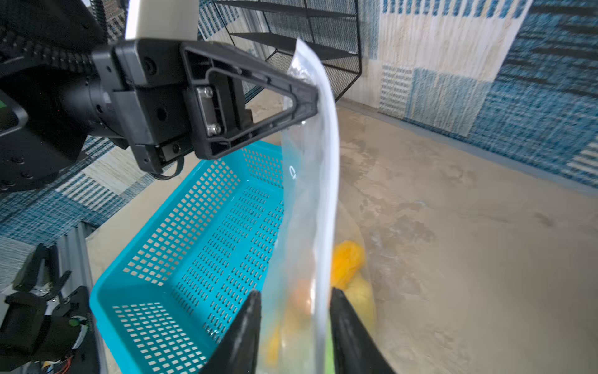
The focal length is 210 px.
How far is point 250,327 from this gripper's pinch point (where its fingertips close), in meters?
0.026

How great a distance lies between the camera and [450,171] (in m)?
0.389

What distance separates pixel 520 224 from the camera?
12.45 inches

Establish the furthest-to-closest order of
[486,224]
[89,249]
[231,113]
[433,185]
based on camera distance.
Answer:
[89,249] → [433,185] → [486,224] → [231,113]

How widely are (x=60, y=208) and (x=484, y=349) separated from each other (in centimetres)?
91.1

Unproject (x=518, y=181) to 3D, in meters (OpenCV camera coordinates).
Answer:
(0.369, -0.004, 0.349)

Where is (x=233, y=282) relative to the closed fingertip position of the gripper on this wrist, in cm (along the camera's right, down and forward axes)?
(-11.1, 11.5, 28.5)

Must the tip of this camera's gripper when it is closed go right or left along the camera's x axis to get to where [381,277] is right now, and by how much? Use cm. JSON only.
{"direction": "right", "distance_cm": 13.4}

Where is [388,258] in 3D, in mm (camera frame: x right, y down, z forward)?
(149, 112, 337)

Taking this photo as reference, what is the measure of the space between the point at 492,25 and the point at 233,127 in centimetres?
40.7

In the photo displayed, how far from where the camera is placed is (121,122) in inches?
4.53

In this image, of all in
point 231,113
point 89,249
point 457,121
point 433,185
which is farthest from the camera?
point 89,249

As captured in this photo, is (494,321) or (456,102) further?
(456,102)

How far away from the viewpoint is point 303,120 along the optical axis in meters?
0.129

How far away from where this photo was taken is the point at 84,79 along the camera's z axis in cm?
14.4

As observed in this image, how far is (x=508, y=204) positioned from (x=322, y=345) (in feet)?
1.370

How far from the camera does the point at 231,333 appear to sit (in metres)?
0.069

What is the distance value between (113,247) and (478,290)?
2.387 feet

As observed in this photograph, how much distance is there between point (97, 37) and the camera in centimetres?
14.7

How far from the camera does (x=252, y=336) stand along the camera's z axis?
75 mm

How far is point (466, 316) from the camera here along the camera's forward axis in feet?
0.907

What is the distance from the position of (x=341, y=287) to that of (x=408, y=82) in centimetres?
41.4

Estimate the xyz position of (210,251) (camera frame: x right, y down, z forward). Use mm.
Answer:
(-175, 129, 430)

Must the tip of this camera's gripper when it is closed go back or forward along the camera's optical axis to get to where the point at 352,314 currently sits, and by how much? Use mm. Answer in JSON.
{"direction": "back", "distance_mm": 17}

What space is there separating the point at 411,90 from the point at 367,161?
17.1 centimetres

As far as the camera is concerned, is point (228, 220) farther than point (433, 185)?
Yes

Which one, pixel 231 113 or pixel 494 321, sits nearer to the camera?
pixel 231 113
